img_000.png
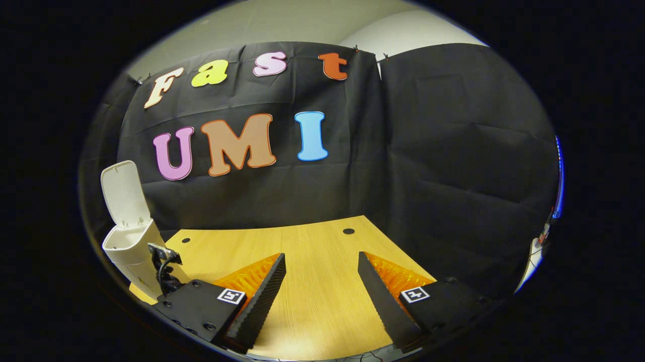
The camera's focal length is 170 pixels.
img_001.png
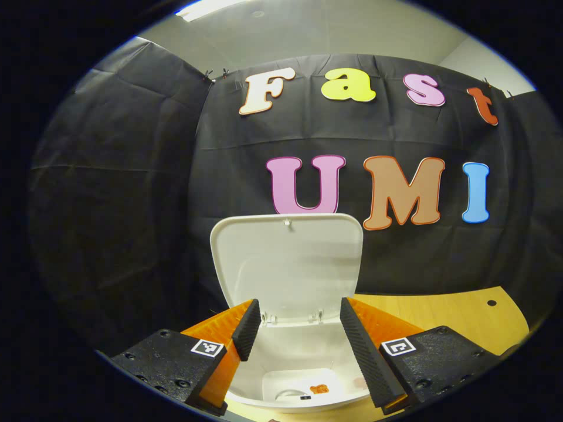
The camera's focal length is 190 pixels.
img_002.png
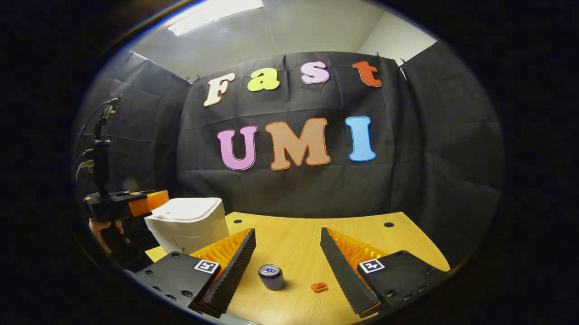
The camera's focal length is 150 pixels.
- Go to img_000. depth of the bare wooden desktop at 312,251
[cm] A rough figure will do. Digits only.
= 62
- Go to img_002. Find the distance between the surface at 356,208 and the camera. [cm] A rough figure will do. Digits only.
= 81
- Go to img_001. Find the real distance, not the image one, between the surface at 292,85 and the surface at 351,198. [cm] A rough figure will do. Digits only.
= 63
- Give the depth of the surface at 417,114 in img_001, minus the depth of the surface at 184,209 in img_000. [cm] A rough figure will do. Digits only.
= -20
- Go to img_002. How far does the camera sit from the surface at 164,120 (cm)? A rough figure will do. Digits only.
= 79
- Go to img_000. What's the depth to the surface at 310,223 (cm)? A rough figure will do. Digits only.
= 88
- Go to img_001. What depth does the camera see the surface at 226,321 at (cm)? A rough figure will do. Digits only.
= 10
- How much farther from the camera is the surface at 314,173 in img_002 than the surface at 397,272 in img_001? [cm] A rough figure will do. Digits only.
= 23
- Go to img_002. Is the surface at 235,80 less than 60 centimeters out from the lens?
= No
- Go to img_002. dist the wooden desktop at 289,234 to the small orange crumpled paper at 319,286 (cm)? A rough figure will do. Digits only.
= 37
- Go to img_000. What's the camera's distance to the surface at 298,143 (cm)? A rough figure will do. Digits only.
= 80
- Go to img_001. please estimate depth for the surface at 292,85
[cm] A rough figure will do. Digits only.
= 66
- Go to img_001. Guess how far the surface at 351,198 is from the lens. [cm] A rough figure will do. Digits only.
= 63
